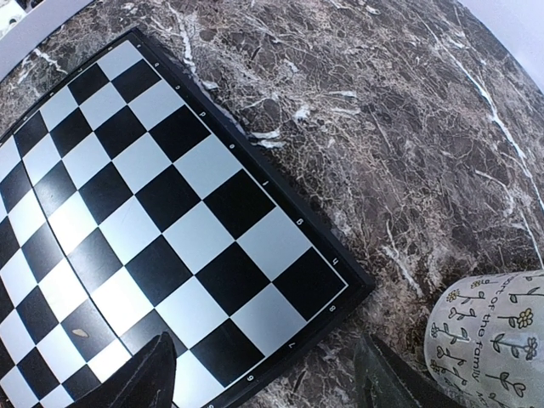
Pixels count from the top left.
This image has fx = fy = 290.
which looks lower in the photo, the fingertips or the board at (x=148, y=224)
the fingertips
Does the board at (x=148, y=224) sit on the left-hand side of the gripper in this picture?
yes
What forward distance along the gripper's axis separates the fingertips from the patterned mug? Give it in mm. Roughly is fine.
approximately 10 millimetres
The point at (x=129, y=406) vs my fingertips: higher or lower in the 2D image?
lower
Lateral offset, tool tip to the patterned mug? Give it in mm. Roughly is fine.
right: 115 millimetres
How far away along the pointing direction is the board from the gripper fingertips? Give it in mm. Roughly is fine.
approximately 83 millimetres
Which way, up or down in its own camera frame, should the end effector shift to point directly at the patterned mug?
down
